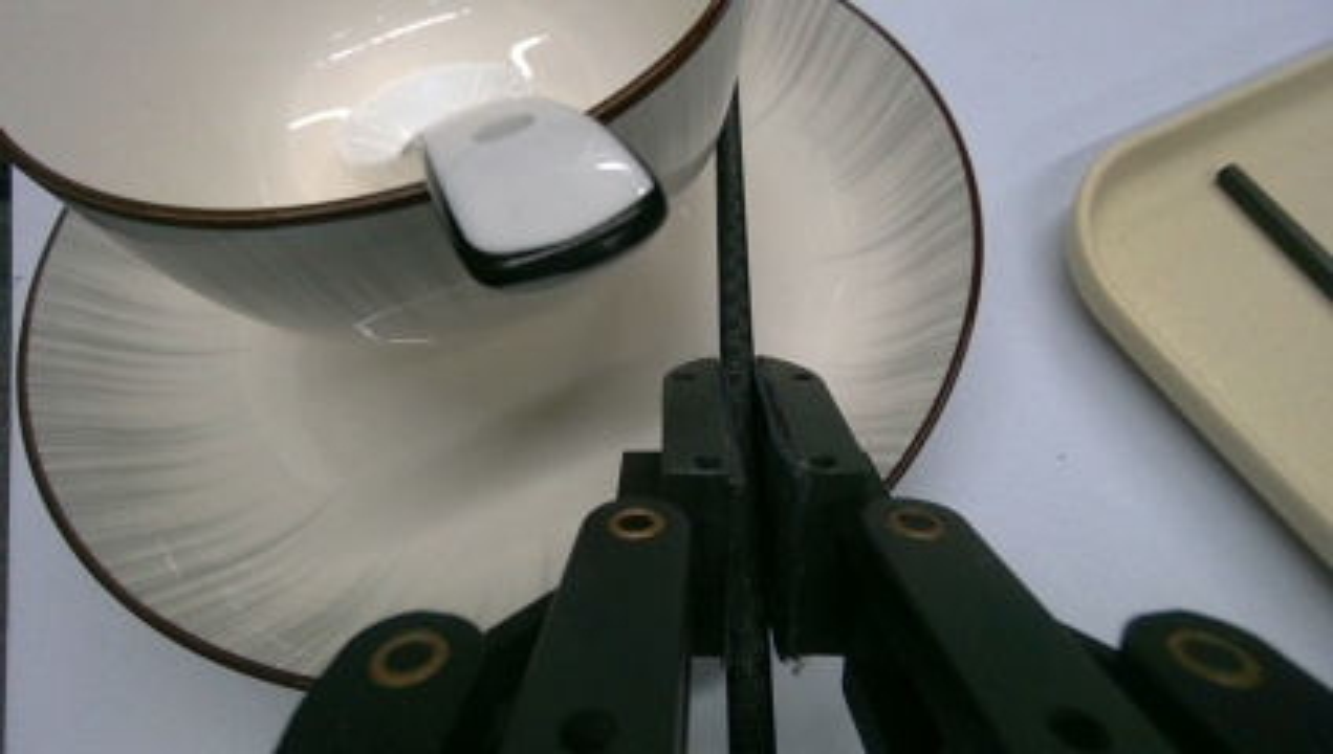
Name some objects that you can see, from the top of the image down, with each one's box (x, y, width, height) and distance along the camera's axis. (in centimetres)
1. white plate: [19, 0, 962, 685]; 12.8 cm
2. white bowl: [0, 0, 745, 342]; 13.3 cm
3. beige tray: [1069, 50, 264, 516]; 14.7 cm

